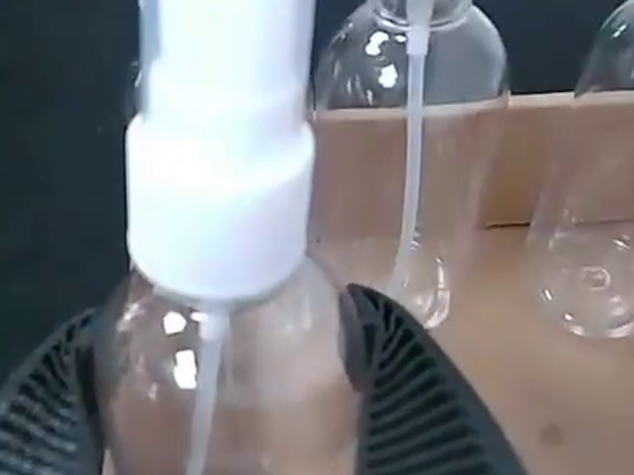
(1) Estimate, in the real 3D scene, the distance from point (x=262, y=139) to point (x=185, y=335). No need to be exact. Spell it out.
Solution: Three centimetres
(2) Does point (x=556, y=37) appear closer to the camera than point (x=262, y=139) in this picture?
Solution: No
(3) Work out how far point (x=587, y=260) is from the camera's viewpoint. No need to be exact. Spell it out.
Solution: Twenty-one centimetres
(4) Estimate the true distance between point (x=556, y=37) and point (x=587, y=260). No need to be exact. Spell it out.
Solution: Twelve centimetres
(5) Which object lies further away from the lens, point (x=182, y=414) or point (x=99, y=176)?
Solution: Point (x=99, y=176)
(6) Please tell me the depth of point (x=176, y=277) as seen from the camera. No need to be exact. Spell it out.
Solution: Nine centimetres
(7) What's the distance to point (x=185, y=335) from the camera position? No need to be exact. Spell it out.
Solution: Nine centimetres
